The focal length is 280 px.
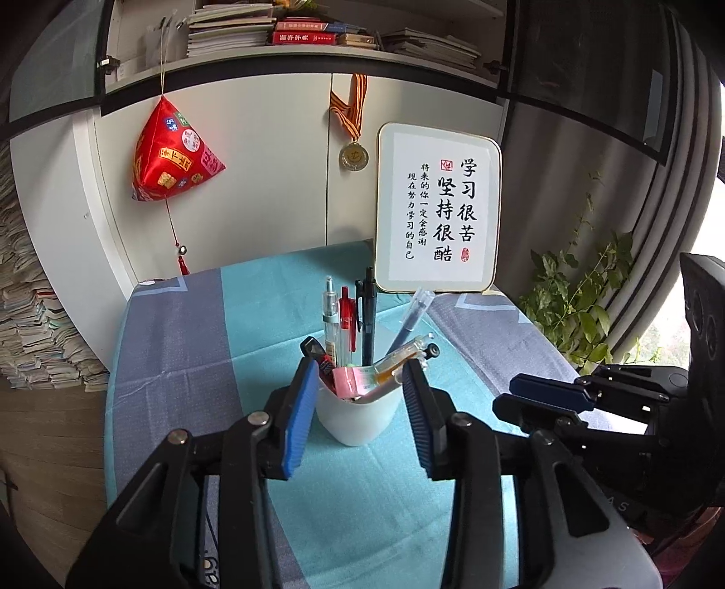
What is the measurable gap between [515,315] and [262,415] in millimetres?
403

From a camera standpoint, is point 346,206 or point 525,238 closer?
point 346,206

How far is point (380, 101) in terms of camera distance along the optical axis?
51.7 centimetres

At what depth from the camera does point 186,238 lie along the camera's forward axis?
1.764 feet

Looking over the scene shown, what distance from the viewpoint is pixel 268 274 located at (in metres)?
0.406

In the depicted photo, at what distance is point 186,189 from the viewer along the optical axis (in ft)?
1.408

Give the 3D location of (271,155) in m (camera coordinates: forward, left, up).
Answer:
(0.511, 0.196, 0.296)

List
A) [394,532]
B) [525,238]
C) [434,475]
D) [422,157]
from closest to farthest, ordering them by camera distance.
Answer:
[434,475]
[394,532]
[422,157]
[525,238]

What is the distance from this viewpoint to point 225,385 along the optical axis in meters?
0.260

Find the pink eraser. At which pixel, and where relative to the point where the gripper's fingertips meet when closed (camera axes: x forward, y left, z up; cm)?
[350,380], offset (3.8, 0.8, -1.8)

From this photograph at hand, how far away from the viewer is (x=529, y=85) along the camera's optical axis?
1.693 ft

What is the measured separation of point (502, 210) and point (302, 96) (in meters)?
0.724

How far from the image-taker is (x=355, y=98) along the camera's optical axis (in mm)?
486

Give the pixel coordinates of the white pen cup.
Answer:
(357,418)

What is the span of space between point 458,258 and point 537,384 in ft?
0.902

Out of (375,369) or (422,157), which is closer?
(375,369)

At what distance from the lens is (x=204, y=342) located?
299 mm

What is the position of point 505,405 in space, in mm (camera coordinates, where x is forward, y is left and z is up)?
(138, -83, -64)

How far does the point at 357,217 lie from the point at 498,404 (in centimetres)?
62.6

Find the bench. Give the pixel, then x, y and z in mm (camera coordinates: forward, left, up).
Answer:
(181, 344), at (289, 228, -61)
